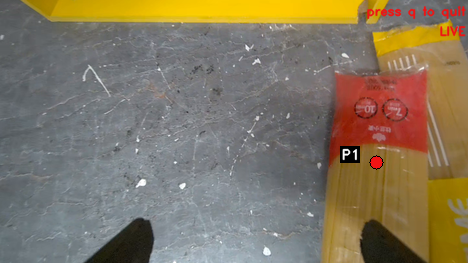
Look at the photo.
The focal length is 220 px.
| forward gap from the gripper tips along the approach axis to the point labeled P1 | 92 millimeters |
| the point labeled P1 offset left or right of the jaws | right 111 millimeters |
